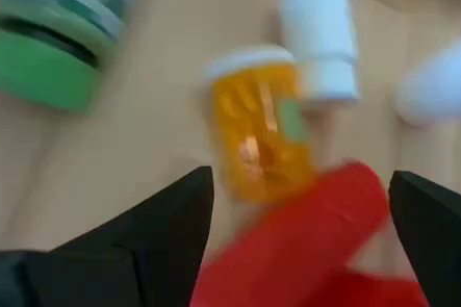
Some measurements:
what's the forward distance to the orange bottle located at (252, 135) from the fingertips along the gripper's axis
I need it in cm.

~5.8 centimeters.

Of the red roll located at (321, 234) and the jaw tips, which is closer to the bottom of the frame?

The red roll located at (321, 234).

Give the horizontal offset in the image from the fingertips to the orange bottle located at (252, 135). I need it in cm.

2.0 centimeters left.

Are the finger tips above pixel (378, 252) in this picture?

Yes.

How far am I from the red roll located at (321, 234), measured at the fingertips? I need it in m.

~0.055 meters.

